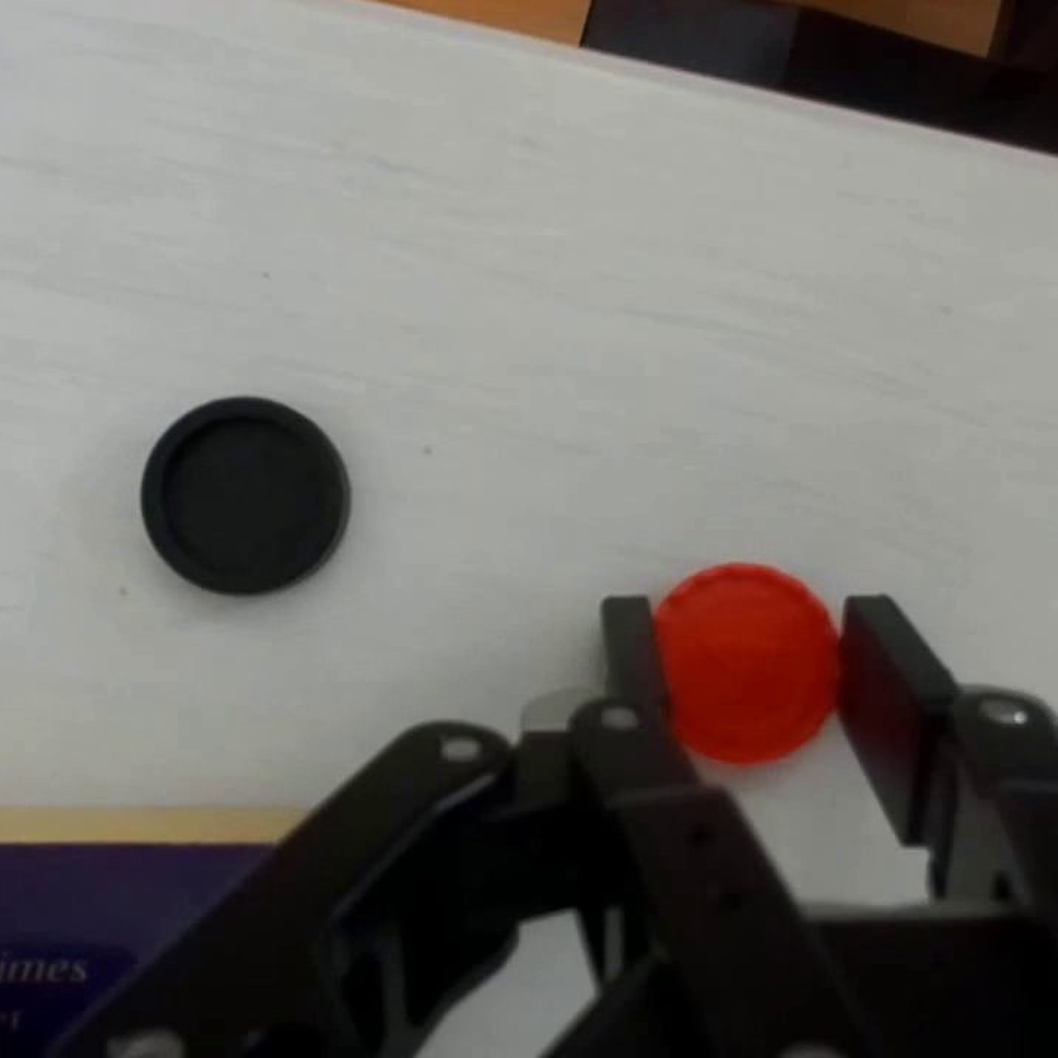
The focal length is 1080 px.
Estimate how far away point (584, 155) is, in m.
0.182
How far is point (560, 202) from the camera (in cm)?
18.1
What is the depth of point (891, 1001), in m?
0.085
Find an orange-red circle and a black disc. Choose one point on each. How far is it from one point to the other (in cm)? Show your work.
Orange-red circle: pixel (747, 672), depth ≈ 16.7 cm
Black disc: pixel (244, 497), depth ≈ 17.1 cm
Gap across the image ≈ 8.3 cm
Depth gap = 17.1 − 16.7 = 0.4 cm
Distance = √(gap across the image² + depth gap²) = √(8.3² + 0.4²) = 8.3 cm
